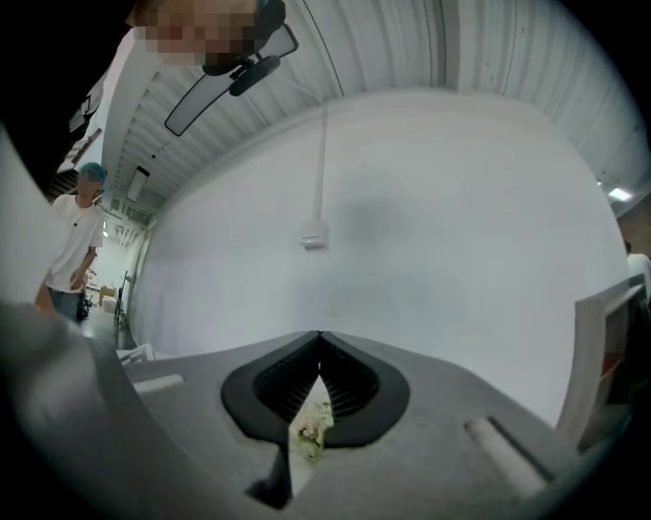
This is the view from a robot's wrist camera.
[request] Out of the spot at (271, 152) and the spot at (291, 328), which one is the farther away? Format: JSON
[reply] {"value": "spot at (271, 152)"}
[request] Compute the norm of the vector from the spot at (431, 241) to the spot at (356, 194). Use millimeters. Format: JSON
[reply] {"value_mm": 308}
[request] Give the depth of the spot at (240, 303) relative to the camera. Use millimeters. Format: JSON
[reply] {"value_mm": 597}
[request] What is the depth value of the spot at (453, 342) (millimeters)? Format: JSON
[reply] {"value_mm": 304}
